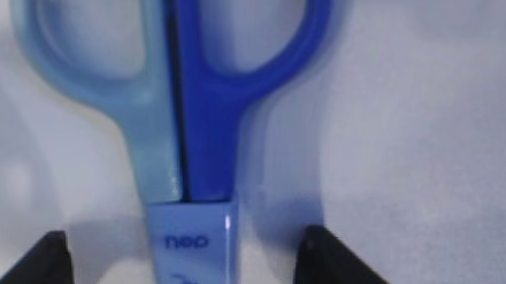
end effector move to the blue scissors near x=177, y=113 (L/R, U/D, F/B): Left: 0 cm, up: 3 cm and back: 0 cm.
